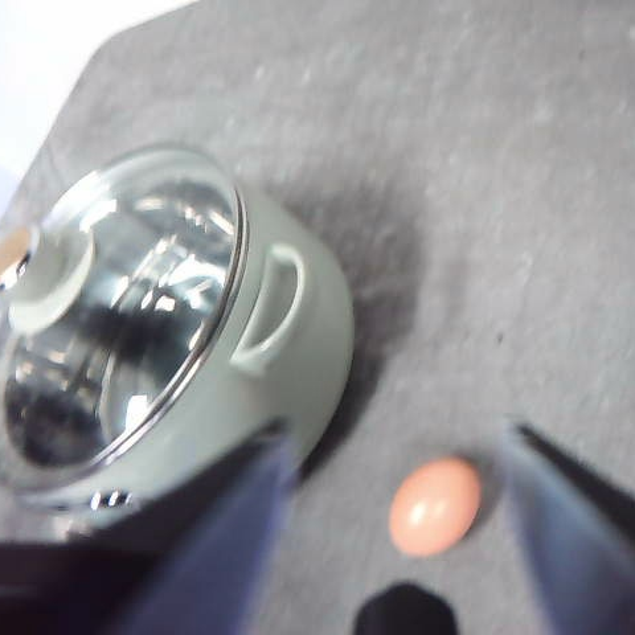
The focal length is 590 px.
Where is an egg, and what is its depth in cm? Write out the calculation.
Position in the image: (434, 508)
Edge pixels: (395, 546), (474, 467)
Span in the image = sqrt((474 - 395)^2 + (546 - 467)^2) = 112 px
True span ≈ 6.1 cm
Distance from the camera = focal length * true span / span in the image = 590 * 6.1 / 112 = 32.1 cm
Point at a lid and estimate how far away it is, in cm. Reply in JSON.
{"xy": [109, 300], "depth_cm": 44.3}
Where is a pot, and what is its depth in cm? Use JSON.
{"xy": [169, 316], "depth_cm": 46.4}
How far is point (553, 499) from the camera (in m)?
0.100
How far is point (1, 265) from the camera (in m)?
0.326
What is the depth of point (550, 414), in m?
0.346
